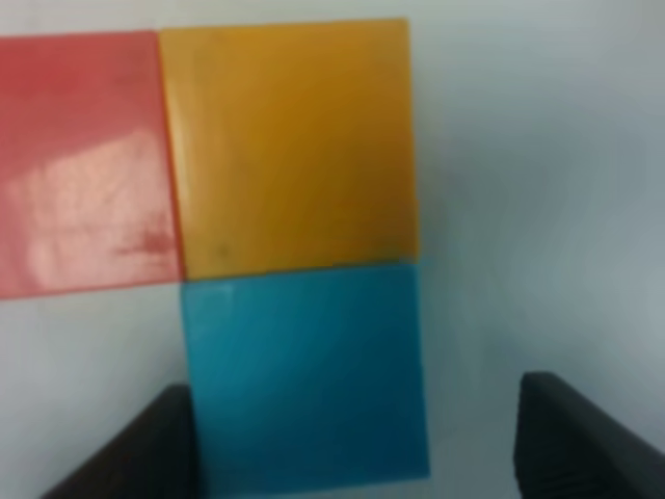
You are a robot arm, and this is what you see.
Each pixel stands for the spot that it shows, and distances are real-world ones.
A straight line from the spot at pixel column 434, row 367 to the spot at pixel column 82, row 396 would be 8.1 cm long.
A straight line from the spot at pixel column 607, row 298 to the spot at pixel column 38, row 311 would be 13.3 cm long.
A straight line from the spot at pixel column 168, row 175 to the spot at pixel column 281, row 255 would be 2.4 cm long.
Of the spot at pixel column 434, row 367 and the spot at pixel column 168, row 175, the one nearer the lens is the spot at pixel column 168, row 175.
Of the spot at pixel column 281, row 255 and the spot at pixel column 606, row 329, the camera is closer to the spot at pixel column 281, row 255.
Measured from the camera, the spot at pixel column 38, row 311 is 13.8 cm away.
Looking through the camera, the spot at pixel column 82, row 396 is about 14.1 cm away.
